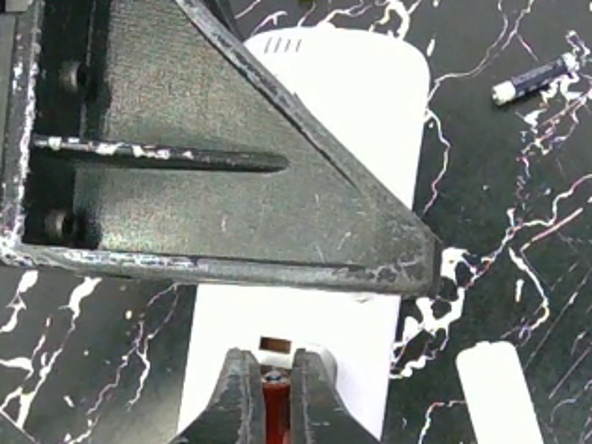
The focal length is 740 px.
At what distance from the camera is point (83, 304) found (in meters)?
0.391

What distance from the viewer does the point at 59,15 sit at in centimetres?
14.8

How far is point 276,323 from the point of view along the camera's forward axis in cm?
15.3

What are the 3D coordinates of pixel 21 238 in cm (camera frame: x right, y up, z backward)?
(-5.2, -0.3, -13.8)

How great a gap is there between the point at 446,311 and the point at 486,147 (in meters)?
0.088

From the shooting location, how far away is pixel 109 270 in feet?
0.460

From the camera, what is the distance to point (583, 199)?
35.7 centimetres

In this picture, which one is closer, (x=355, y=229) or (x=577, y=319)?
(x=355, y=229)

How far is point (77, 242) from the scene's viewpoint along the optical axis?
5.98 inches

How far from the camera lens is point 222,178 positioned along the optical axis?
14.8 cm

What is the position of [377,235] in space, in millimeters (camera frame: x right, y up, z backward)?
(15, -3, -140)

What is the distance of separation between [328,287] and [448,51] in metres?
0.289

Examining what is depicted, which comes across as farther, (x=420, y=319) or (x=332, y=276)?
(x=420, y=319)

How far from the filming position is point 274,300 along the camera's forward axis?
0.154 m

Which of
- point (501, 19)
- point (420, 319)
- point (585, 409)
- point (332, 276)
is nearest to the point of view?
point (332, 276)

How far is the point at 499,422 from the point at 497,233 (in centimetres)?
9.2

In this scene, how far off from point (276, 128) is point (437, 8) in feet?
0.957

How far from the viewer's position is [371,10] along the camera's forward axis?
1.370ft

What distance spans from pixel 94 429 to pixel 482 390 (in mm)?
193

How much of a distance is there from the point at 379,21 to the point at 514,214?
13.3cm

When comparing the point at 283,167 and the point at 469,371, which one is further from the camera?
the point at 469,371

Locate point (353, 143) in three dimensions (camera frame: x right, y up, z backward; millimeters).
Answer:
(12, 16, -157)

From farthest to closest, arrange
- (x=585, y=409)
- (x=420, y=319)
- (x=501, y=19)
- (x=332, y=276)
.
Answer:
(x=501, y=19)
(x=420, y=319)
(x=585, y=409)
(x=332, y=276)
